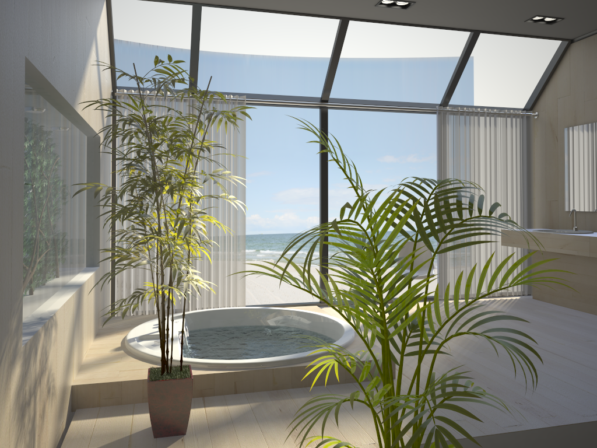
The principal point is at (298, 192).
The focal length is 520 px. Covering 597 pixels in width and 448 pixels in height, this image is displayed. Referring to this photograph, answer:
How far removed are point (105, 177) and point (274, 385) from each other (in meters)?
2.28

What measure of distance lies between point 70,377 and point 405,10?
3.82 meters

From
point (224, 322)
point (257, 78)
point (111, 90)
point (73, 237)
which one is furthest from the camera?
point (257, 78)

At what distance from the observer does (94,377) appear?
2.79 m

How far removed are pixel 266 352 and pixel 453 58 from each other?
46.6ft

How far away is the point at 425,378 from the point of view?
10.3 ft

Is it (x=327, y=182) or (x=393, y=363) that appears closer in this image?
(x=393, y=363)

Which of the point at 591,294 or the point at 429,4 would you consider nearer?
the point at 429,4

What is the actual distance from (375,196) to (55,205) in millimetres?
1806

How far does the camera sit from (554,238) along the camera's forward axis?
192 inches

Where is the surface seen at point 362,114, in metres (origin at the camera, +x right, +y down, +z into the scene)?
(1.97, -2.43, 15.91)

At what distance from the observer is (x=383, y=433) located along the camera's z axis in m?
1.52

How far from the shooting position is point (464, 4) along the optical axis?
14.5ft

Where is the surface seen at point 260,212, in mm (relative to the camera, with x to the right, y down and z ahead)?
(-1133, 573, 15550)

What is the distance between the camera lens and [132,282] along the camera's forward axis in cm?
475

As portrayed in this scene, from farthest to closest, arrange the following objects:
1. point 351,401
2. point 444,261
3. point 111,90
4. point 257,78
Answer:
point 257,78 → point 444,261 → point 111,90 → point 351,401

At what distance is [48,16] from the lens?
81.6 inches

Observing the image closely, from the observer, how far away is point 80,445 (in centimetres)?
226

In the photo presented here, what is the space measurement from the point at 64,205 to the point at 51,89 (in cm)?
70

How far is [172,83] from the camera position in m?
2.28

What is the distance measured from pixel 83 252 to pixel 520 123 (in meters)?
4.74

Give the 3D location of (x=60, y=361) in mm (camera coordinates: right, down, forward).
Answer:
(-1094, 777, 2376)
